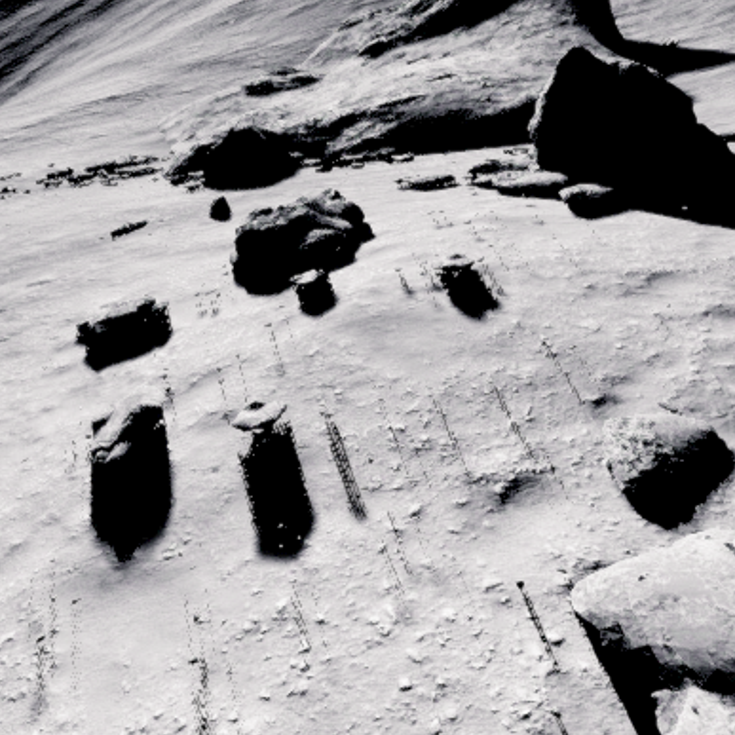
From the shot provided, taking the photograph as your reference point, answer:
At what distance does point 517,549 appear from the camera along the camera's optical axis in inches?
185

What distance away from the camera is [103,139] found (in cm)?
3570

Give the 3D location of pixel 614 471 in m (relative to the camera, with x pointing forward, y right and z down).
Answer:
(5.01, 1.86, 0.77)

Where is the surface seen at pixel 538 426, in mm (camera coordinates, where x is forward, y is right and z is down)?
(5952, 1553, 512)

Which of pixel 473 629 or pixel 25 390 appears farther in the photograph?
pixel 25 390

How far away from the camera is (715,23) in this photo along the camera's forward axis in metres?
32.7

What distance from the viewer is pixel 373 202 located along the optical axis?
47.2 ft

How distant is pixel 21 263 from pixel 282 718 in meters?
15.5

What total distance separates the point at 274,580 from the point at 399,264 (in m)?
5.39

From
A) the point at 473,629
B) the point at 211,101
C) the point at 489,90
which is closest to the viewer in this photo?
the point at 473,629

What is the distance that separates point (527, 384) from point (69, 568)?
4695 mm

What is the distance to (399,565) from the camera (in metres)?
4.79

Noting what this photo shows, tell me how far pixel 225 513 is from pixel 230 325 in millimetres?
3725

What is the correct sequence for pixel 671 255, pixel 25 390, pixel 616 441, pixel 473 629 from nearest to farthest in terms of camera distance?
1. pixel 473 629
2. pixel 616 441
3. pixel 671 255
4. pixel 25 390

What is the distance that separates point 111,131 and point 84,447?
3700 centimetres

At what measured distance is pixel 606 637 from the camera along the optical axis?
366 cm

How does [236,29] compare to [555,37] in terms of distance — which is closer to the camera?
[555,37]

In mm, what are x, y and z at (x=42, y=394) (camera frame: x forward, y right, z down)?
(8831, -4954, 387)

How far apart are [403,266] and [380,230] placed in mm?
2882

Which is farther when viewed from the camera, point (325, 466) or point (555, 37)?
point (555, 37)

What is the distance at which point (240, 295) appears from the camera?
31.5 feet

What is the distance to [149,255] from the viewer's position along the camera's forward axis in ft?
44.8

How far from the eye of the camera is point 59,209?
21303mm
